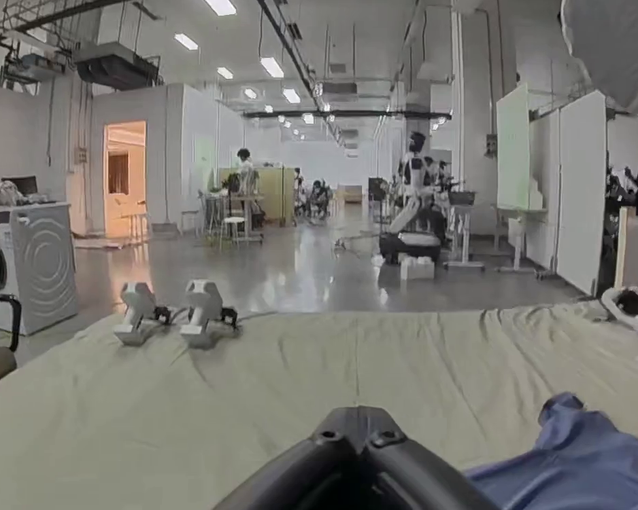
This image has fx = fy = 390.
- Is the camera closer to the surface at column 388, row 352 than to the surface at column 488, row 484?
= No
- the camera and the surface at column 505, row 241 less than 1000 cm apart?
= Yes
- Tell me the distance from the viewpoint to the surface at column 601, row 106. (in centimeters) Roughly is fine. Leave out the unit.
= 231
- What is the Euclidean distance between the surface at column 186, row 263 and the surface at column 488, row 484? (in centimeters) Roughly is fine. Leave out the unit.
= 478
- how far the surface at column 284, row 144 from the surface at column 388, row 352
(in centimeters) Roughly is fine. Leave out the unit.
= 716
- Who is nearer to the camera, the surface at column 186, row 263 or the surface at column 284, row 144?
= surface at column 186, row 263
